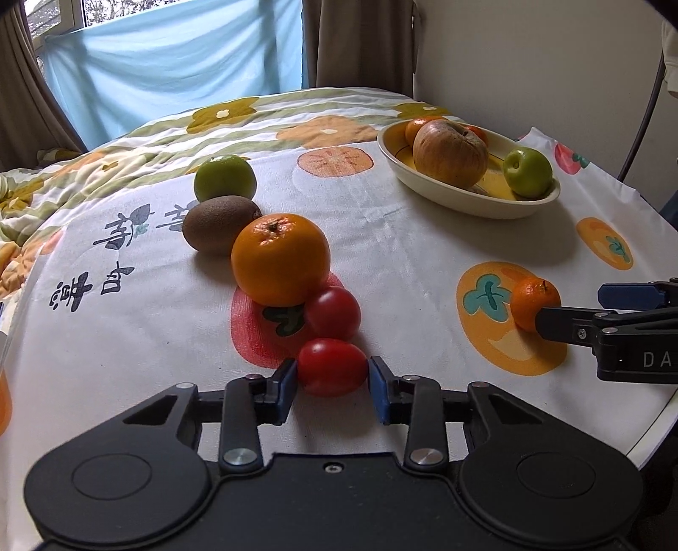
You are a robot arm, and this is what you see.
**Depth of the spot at (x=182, y=317) from the viewer?**
about 0.196 meters

**In this picture, how far from the camera is the green apple near (x=224, y=178)?**
about 0.240 meters

**The fruit-print tablecloth near (x=403, y=254) vs the spot at (x=177, y=361): is the first one nearer the camera? Return a boolean.**
false

**Distance between the kiwi near (x=220, y=229) and the green apple near (x=224, y=178) please**
about 0.057 meters

**Taking depth into account, what's the distance between the spot at (x=177, y=361) and the fruit-print tablecloth near (x=403, y=254)?**
about 0.173 meters

**Under 0.65 meters from the camera, the spot at (x=357, y=130)? Return a boolean.**
false

